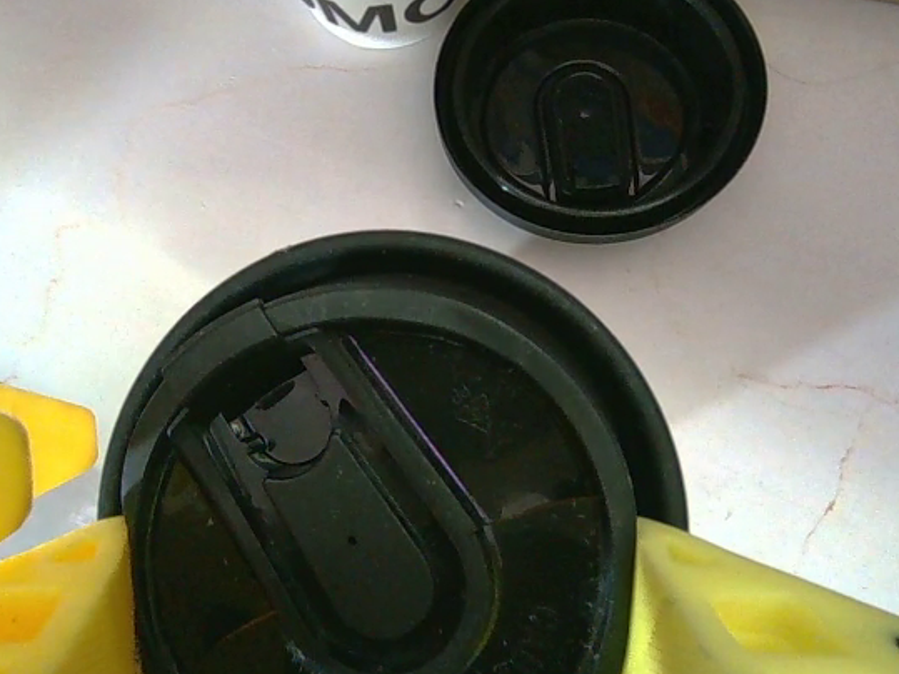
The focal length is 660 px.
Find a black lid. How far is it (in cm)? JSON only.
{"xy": [602, 82], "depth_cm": 19.6}
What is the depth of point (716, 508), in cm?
19.1
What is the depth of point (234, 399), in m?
0.085
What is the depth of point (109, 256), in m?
0.222
